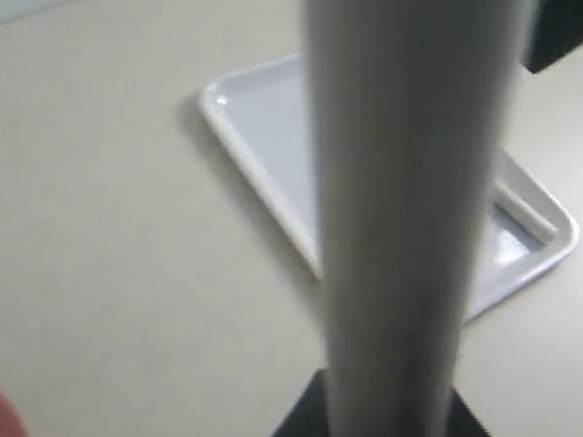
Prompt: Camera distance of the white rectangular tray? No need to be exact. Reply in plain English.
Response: I'd say 19 inches.

